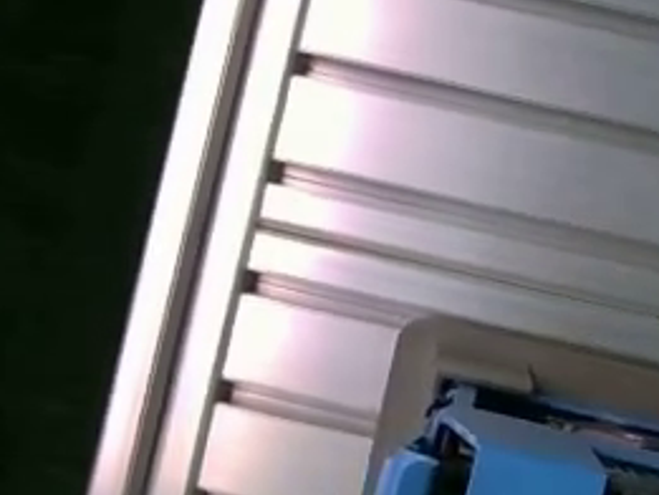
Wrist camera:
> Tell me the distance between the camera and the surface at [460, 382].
0.312 m
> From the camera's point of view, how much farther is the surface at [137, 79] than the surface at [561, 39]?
0.885 m
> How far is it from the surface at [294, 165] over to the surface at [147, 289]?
0.068 m
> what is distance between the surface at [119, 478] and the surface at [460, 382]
0.133 m
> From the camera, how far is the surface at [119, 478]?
0.368 m
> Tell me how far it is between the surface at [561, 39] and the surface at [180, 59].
0.926 m
